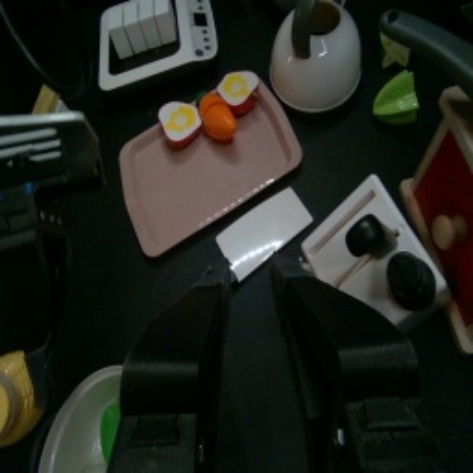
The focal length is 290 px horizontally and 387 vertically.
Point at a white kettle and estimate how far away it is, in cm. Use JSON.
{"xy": [318, 52], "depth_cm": 35.1}
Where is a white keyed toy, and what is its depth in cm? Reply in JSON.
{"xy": [157, 37], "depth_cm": 45.8}
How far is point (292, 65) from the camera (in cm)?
36.5
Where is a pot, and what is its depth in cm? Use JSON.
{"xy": [65, 416], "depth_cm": 24.8}
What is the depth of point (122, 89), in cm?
42.8
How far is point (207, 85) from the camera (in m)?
0.44
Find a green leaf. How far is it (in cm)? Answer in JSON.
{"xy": [396, 97], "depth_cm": 35.5}
